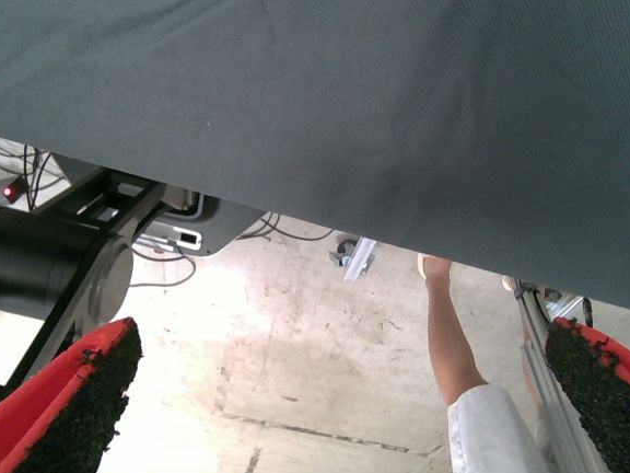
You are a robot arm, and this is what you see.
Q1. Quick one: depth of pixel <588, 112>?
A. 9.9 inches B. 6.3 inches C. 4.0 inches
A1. B

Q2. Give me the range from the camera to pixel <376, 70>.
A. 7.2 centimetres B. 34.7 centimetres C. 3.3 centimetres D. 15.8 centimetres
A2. D

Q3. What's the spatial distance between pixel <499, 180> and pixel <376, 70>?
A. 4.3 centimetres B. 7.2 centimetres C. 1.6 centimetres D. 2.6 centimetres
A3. B

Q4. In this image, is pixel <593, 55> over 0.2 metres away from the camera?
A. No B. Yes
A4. A

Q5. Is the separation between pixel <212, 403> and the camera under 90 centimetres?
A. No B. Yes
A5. A

